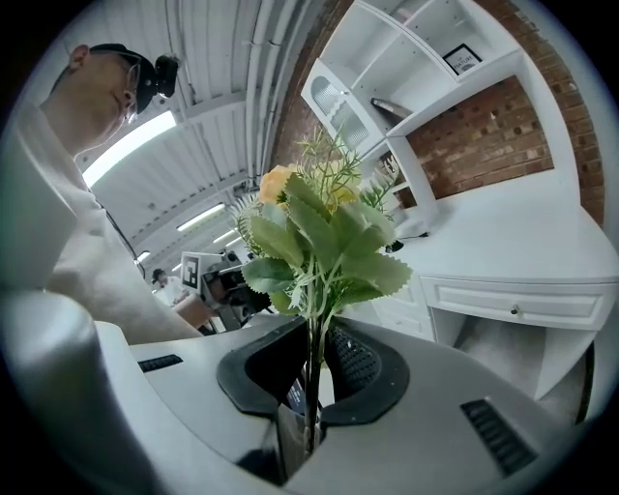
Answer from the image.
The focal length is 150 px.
How far back from the lens is the point at [424, 230]?
A: 656 mm
B: 399 mm
A: 656 mm
How far back from the lens is the flowers located at [318, 232]?
A: 152 mm
B: 91 mm
C: 251 mm
D: 416 mm
B: 91 mm
How far back from the lens is the point at [213, 140]?
A: 3312 mm
B: 1625 mm
C: 6748 mm
B: 1625 mm
How far back from the lens is the point at [291, 118]?
A: 6621 mm
B: 647 mm
C: 3050 mm
D: 1405 mm
D: 1405 mm
How far back from the lens is the point at [238, 175]?
A: 5128 mm
B: 9379 mm
C: 2803 mm
D: 17155 mm
C: 2803 mm
